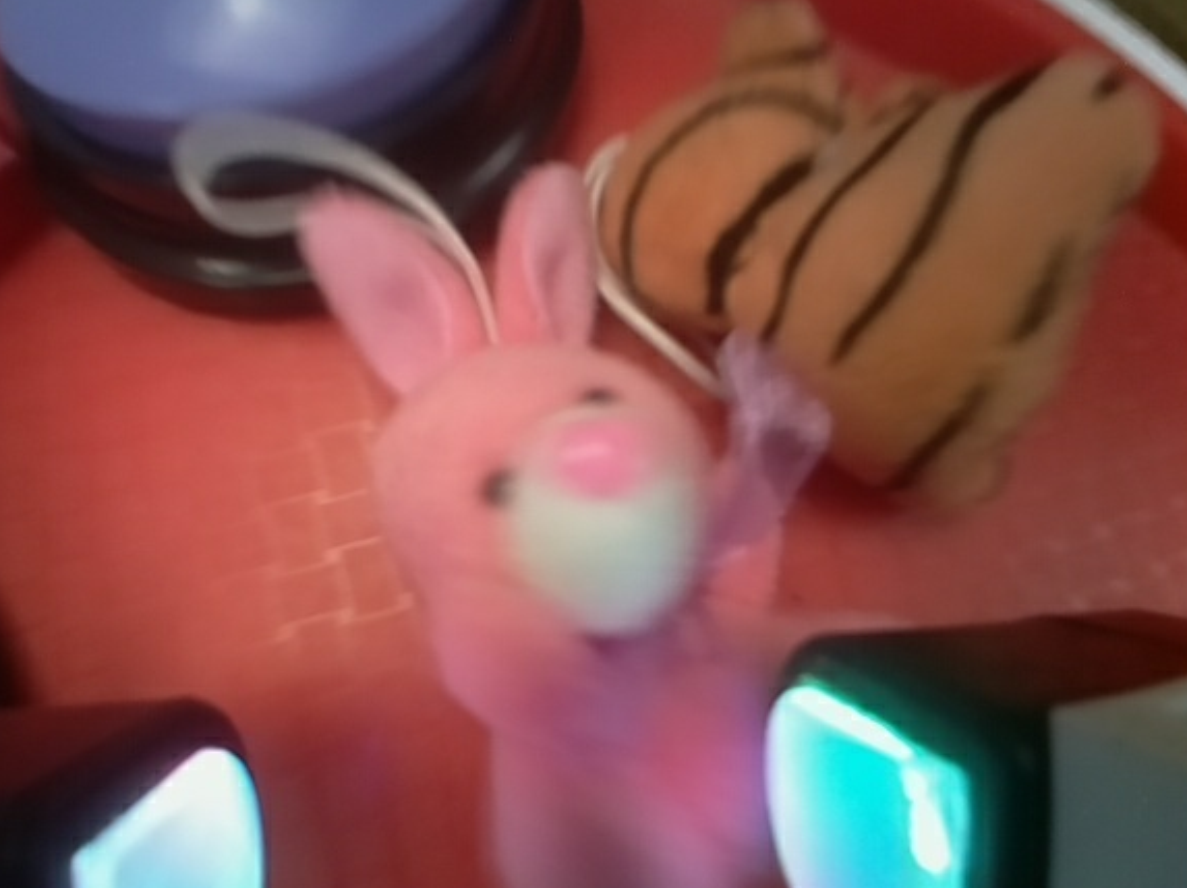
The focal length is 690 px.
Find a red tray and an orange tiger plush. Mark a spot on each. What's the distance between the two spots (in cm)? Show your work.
Red tray: at (141, 466), depth ≈ 9.9 cm
Orange tiger plush: at (906, 239), depth ≈ 6.1 cm
Gap in the image plane ≈ 9.4 cm
Depth gap = 9.9 - 6.1 = 3.8 cm
Straight-line distance = √(gap in the image plane² + depth gap²) = √(9.4² + 3.8²) = 10.1 cm
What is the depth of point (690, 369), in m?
0.10
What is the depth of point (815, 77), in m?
0.07
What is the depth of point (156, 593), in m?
0.10
